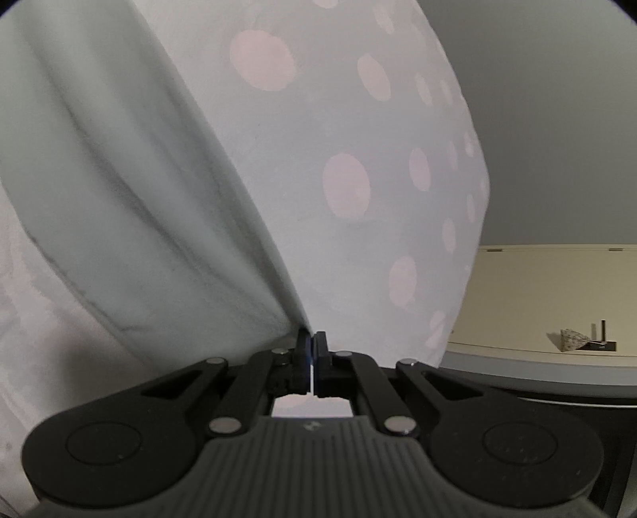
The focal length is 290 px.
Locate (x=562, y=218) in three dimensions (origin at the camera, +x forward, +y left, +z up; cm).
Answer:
(127.1, -145.2, 28.2)

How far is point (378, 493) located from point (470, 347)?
1.566m

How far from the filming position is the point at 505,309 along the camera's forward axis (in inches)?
53.89

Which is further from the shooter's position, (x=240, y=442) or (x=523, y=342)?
(x=523, y=342)

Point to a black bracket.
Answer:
(603, 343)

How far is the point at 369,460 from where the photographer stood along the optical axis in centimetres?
4.6

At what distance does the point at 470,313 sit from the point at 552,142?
3.441 feet

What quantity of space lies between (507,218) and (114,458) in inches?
77.10

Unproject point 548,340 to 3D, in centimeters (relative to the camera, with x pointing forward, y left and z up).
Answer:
(107.0, -113.1, -35.8)

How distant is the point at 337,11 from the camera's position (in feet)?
0.919

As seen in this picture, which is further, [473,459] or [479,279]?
[479,279]

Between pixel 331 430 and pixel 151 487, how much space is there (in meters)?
0.038

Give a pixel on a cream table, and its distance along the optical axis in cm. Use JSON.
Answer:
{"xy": [550, 295], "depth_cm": 122.9}

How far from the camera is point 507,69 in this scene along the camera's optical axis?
36.08 inches

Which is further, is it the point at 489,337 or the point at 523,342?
the point at 489,337

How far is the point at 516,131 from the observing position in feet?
3.690

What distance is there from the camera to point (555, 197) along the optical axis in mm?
1220

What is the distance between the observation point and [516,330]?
1.234 meters

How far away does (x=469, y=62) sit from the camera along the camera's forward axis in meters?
1.004
